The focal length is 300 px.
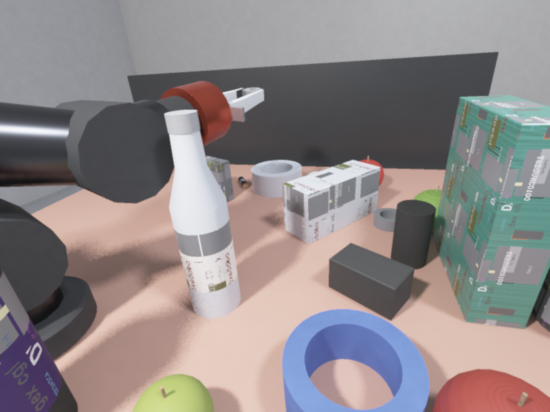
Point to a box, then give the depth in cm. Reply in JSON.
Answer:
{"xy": [330, 199], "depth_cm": 48.3}

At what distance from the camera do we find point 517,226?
0.27 metres

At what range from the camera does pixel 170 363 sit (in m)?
0.31

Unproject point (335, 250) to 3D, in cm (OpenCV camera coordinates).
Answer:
(9.2, 6.9, 46.6)

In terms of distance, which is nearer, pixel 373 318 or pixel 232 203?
pixel 373 318

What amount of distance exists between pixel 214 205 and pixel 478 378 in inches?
9.85

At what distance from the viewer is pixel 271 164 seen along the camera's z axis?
0.72m

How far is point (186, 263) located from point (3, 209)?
0.612ft

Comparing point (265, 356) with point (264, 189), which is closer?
point (265, 356)

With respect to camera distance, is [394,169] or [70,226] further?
[394,169]

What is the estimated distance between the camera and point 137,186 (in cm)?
30.5

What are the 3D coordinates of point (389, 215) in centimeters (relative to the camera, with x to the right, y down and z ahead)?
(20.2, 1.6, 53.6)

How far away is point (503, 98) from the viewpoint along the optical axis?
1.149 ft

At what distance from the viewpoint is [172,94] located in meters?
0.40

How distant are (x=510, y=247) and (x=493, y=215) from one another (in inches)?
1.42

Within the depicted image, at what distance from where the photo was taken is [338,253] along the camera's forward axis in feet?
1.25

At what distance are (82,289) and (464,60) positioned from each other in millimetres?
846

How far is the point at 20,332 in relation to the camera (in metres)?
0.21

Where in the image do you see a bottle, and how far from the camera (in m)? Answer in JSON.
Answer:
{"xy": [201, 222], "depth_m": 0.303}
